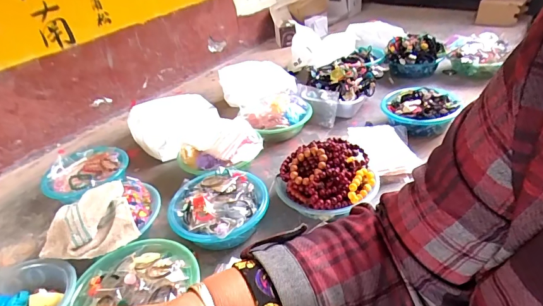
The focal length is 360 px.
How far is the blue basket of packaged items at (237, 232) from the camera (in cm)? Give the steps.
Opposite edges: (167, 209), (267, 209)
True size ≈ 23.0 cm
Apparent size = 267 - 167 = 100 px
Depth = focal length * true size / apparent size = 360 * 23.0 / 100 = 82.8 cm
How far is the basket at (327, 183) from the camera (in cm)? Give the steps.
Opposite edges: (274, 180), (379, 180)
True size ≈ 24.8 cm
Apparent size = 379 - 274 = 105 px
Depth = focal length * true size / apparent size = 360 * 24.8 / 105 = 85.0 cm
